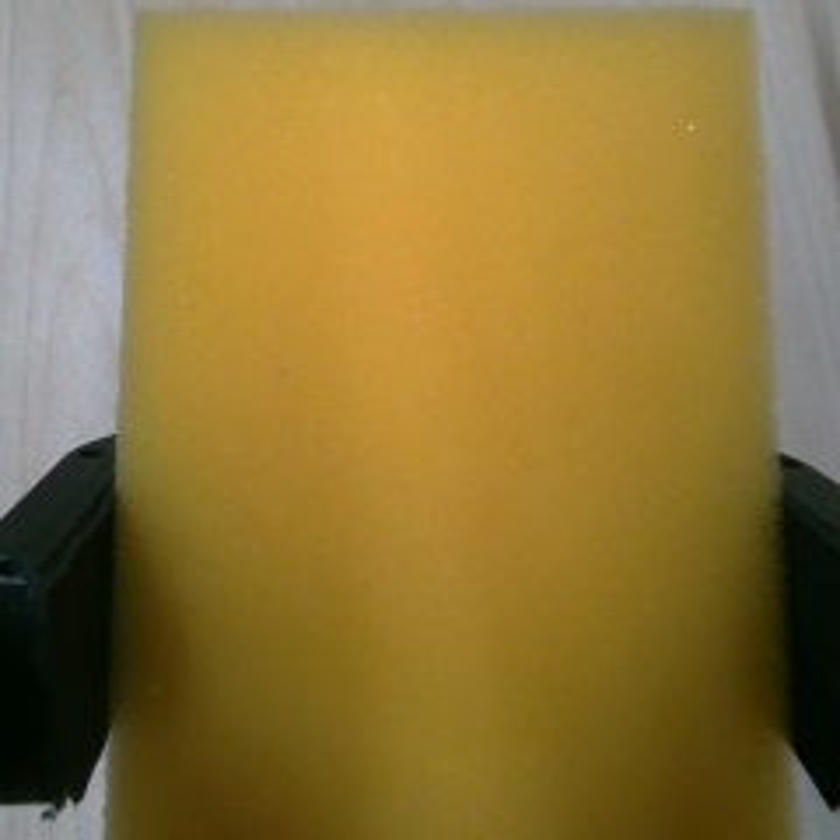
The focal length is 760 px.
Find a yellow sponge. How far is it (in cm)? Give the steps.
Location: (442, 421)
Opposite edges: (120, 425), (768, 425)
Apparent span = 768 - 120 = 648 px
True span ≈ 6.5 cm
Depth = focal length · true span / apparent span = 760 · 6.5 / 648 = 7.6 cm
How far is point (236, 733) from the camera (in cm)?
7.2
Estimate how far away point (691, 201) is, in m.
0.074
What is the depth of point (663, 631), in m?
0.072
